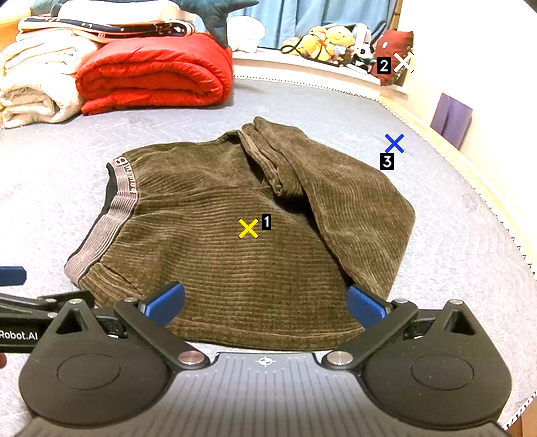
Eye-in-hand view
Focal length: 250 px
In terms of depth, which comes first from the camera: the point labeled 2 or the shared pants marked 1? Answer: the shared pants marked 1
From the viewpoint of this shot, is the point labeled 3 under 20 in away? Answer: no
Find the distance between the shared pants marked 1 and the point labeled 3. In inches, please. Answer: 27.4 in
